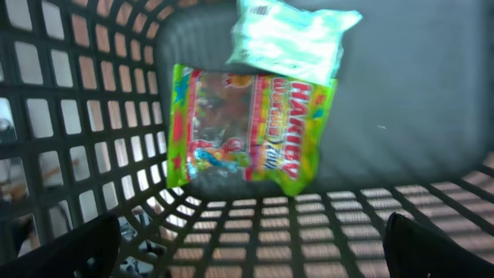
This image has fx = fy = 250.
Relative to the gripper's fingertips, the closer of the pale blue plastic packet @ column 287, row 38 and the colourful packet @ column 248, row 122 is the colourful packet.
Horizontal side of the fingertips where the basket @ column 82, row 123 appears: left
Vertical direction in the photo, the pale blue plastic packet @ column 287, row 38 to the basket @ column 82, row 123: down.
